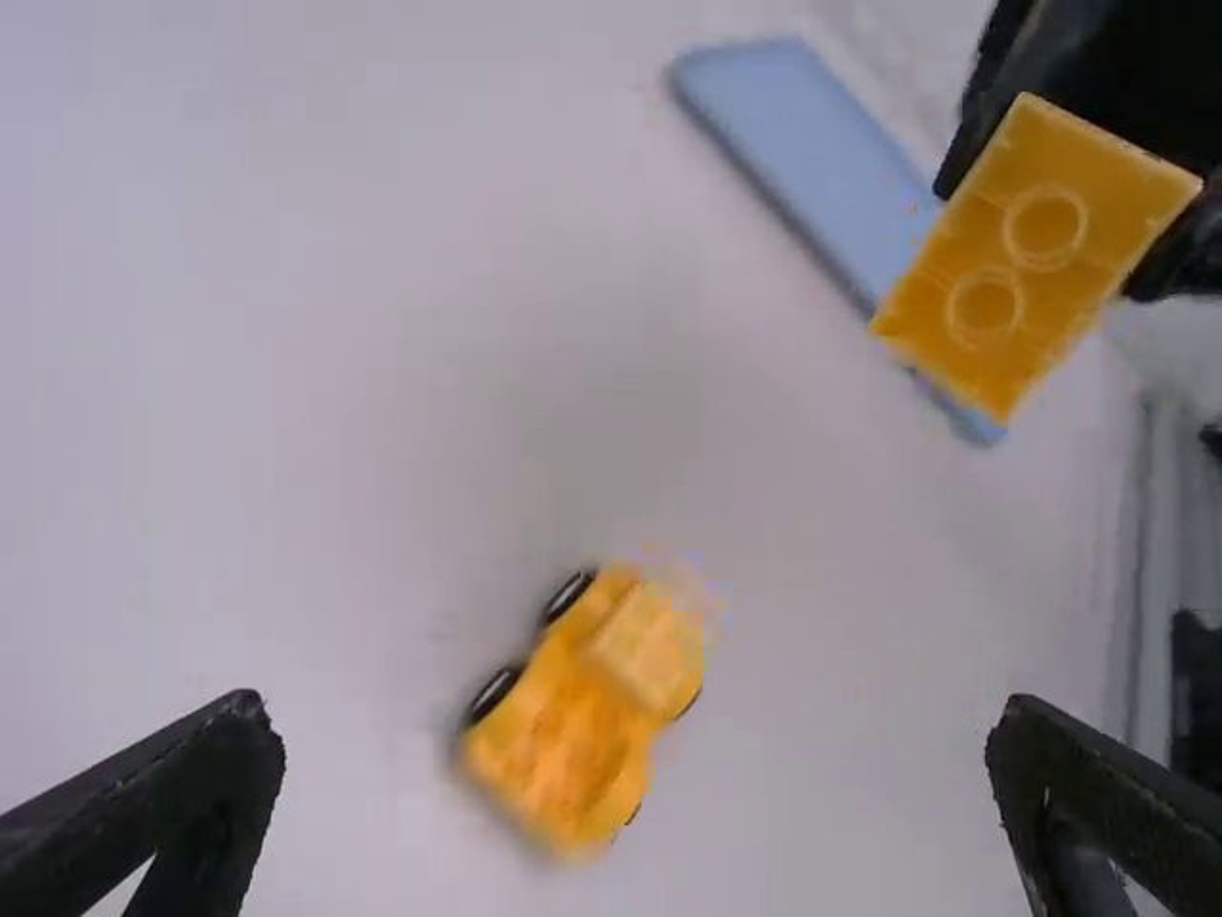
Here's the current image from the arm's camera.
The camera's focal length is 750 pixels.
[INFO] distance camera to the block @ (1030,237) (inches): 4.8
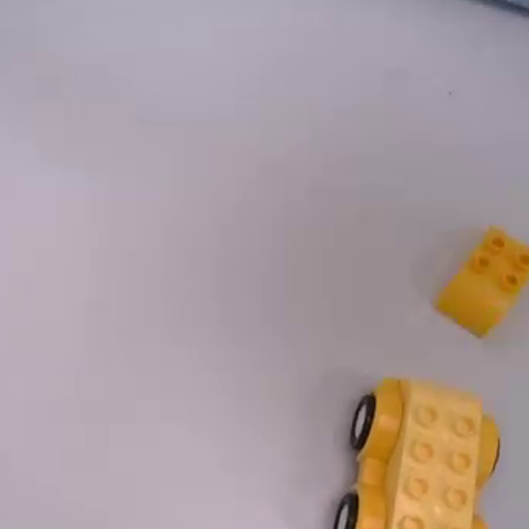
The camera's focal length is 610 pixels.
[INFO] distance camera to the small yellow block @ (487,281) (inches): 12.2
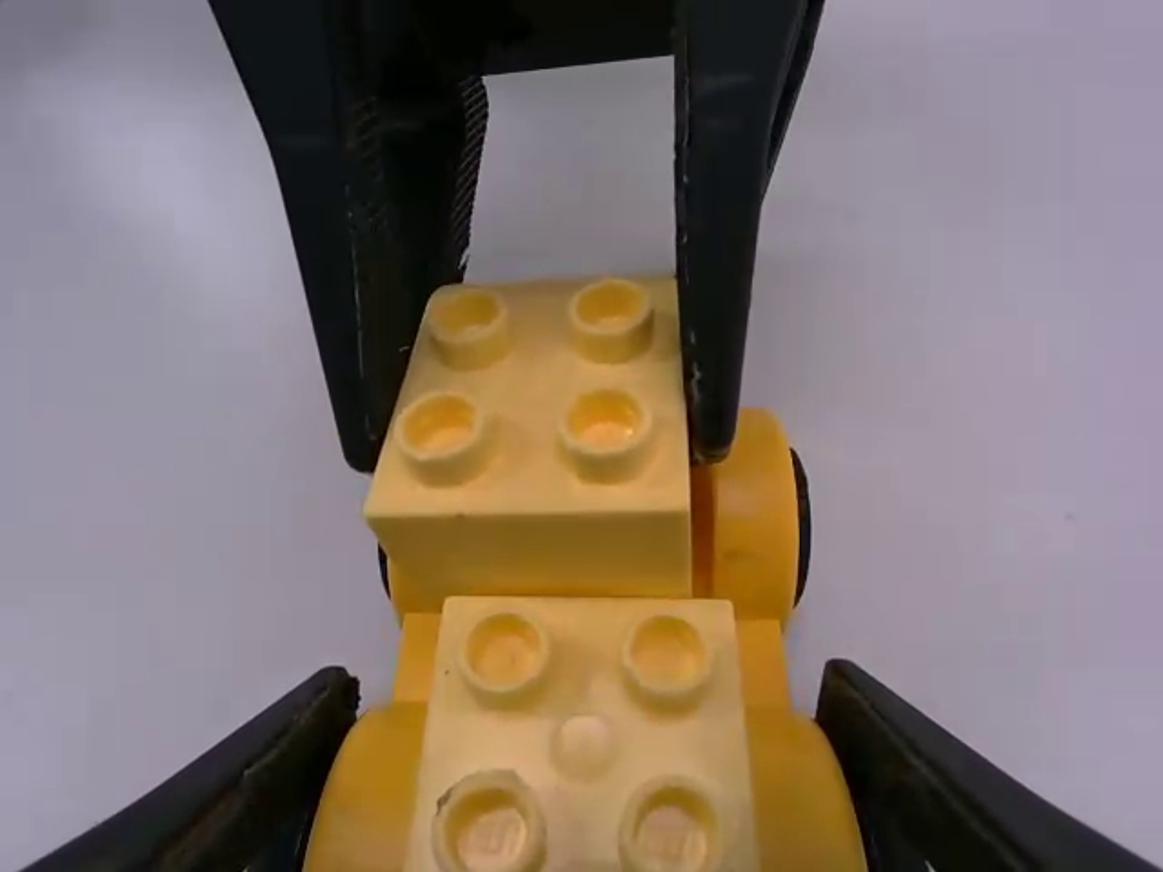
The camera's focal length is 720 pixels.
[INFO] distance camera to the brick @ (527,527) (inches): 2.8
